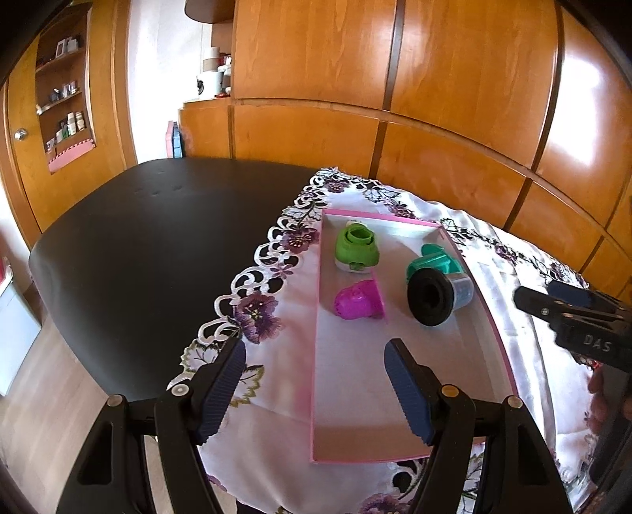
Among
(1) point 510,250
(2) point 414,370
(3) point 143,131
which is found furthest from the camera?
(3) point 143,131

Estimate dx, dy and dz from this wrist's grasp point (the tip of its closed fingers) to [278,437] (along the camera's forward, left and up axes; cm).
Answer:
(2.2, 2.6, -8.6)

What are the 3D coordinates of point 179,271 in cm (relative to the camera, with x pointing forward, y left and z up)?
(26.9, 16.7, 0.6)

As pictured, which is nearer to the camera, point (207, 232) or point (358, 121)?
point (207, 232)

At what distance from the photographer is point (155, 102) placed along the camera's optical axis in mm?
970

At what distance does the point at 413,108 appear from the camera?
0.389m

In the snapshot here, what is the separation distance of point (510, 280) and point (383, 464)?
350 millimetres

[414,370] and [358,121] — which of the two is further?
[358,121]

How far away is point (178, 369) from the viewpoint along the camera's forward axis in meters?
0.181

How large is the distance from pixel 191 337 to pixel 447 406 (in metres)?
0.216

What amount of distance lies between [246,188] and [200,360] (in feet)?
1.141

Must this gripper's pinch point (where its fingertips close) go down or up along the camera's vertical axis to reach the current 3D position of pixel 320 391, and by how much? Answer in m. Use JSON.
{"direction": "down", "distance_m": 0.058}

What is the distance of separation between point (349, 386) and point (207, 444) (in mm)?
126

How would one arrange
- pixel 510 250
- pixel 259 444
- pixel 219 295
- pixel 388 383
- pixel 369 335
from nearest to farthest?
pixel 259 444 < pixel 388 383 < pixel 369 335 < pixel 219 295 < pixel 510 250

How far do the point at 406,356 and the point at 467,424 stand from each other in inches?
1.70

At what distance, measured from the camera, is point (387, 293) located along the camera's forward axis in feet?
0.853

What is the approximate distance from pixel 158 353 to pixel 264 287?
0.133 metres

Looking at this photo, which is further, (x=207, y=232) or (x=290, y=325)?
(x=207, y=232)

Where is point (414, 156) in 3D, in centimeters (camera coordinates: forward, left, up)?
(46.2, -22.3, 26.6)

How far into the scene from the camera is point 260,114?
1.624 feet

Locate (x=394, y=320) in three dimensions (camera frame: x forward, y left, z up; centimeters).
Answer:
(23.6, -8.2, -4.5)

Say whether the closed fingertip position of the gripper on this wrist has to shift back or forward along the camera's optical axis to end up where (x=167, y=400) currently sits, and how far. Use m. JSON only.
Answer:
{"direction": "back", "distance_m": 0.068}

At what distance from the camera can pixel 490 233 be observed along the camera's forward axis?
405mm

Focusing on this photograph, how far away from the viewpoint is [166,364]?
0.599ft

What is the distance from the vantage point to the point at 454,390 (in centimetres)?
6.9

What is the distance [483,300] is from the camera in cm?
22.4

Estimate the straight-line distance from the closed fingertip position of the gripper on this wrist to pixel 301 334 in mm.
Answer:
92
